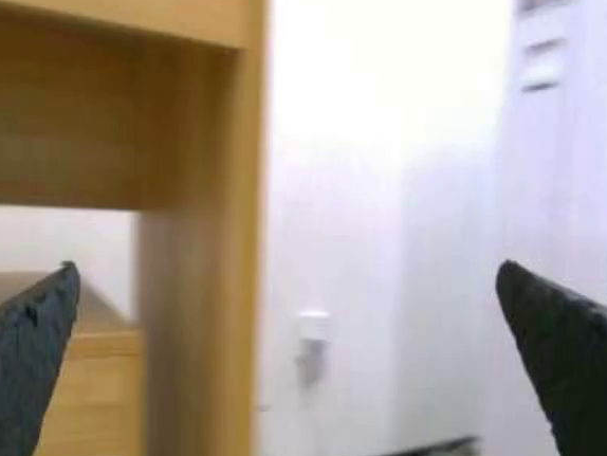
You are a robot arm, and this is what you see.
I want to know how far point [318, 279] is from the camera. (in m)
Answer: It's about 1.37 metres away.
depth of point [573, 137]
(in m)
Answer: About 1.01 metres from the camera.
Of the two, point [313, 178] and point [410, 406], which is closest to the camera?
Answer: Point [313, 178] is nearer.
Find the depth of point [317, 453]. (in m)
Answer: It's roughly 1.39 metres from the lens.
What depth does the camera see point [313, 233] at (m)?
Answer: It's about 1.35 metres away.
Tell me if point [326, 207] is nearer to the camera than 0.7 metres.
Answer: Nope.
